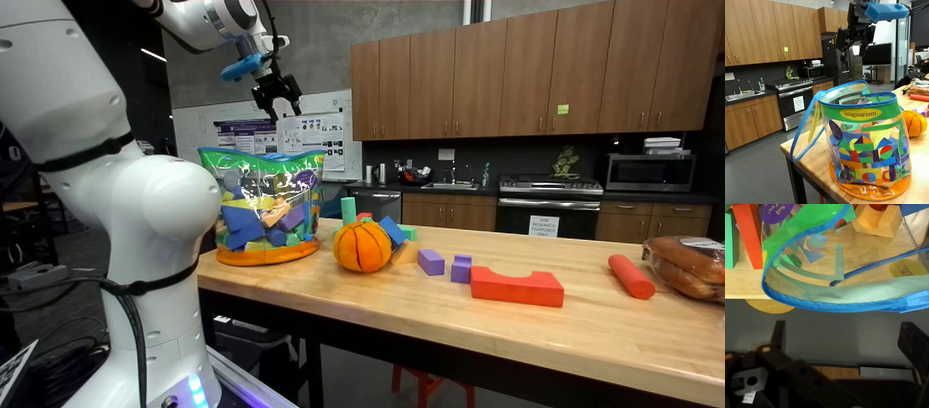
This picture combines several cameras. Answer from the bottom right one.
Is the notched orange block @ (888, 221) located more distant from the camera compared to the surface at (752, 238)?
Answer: no
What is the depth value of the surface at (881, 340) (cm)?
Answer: 211.5 centimetres
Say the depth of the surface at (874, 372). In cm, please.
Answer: 239.3 centimetres
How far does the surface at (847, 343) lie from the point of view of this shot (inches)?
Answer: 85.9 inches
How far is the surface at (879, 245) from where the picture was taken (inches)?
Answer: 19.9 inches
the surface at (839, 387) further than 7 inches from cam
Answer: no
